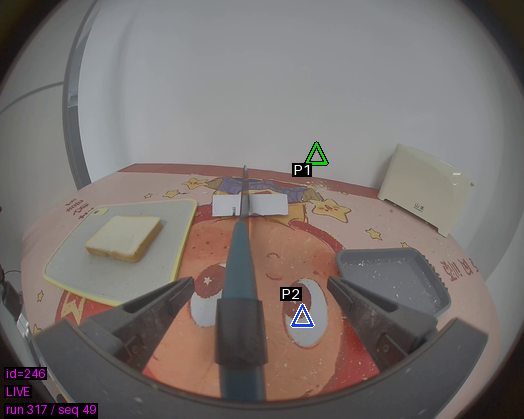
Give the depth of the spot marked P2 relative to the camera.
10.1 cm
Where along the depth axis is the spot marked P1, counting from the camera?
38.8 cm
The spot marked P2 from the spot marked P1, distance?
40.6 cm
